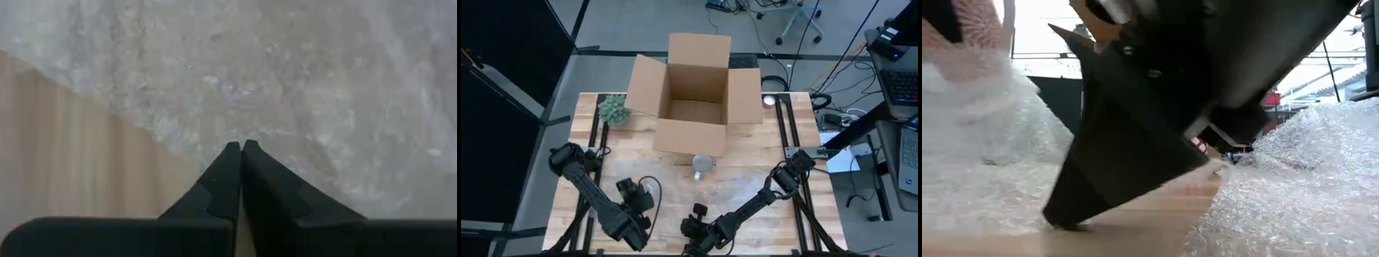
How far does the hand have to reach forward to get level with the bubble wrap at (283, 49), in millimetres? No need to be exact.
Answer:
about 23 millimetres
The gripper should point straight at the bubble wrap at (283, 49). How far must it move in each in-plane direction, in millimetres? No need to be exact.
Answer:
19 millimetres to the right, then 35 millimetres up
